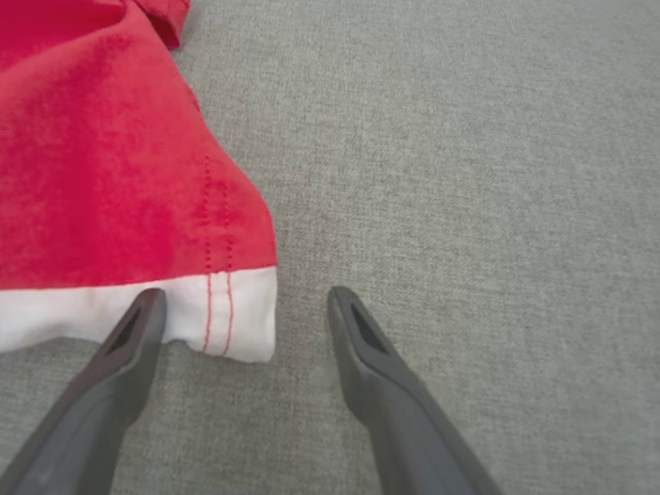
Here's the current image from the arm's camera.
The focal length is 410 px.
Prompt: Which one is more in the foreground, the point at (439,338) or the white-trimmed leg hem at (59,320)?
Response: The white-trimmed leg hem at (59,320).

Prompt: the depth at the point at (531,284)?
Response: 12.4 cm.

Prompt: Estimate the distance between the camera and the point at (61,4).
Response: 11.0 cm.

